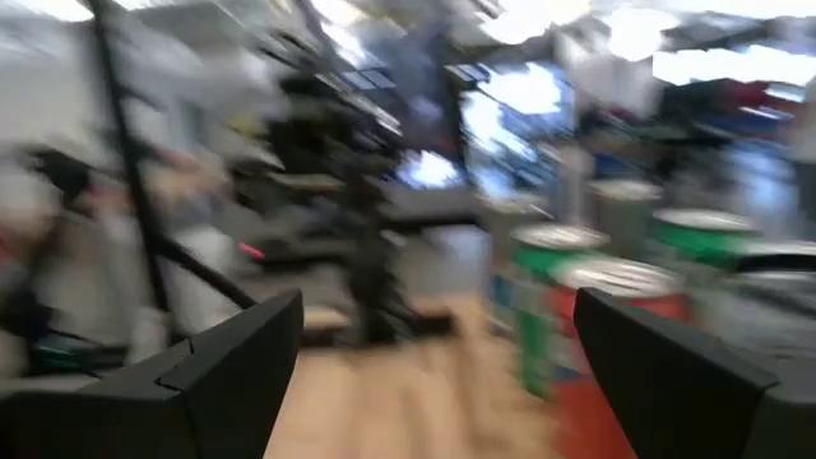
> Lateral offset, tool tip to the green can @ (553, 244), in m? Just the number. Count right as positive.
0.095
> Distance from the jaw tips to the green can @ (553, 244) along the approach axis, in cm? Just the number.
17.9
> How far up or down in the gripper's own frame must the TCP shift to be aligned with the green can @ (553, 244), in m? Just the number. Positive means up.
-0.056
